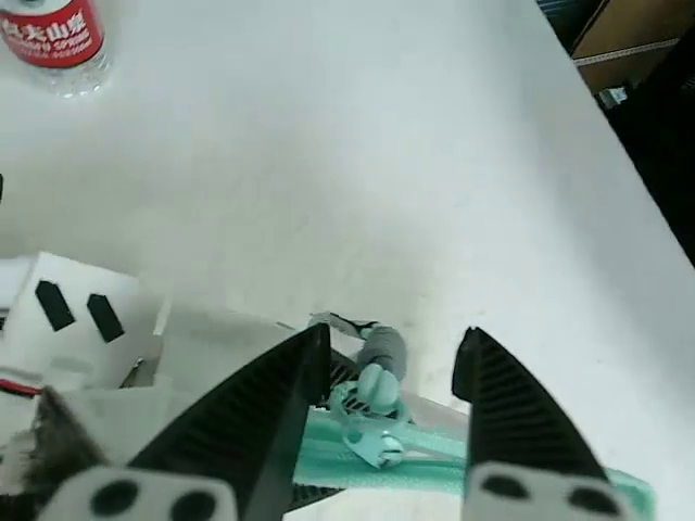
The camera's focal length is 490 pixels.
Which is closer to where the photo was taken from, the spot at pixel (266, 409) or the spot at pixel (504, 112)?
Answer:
spot at pixel (266, 409)
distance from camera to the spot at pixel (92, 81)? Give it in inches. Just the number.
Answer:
14.1
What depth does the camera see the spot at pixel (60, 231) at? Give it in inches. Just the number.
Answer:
13.0
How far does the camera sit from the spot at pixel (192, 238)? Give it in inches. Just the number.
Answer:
13.9
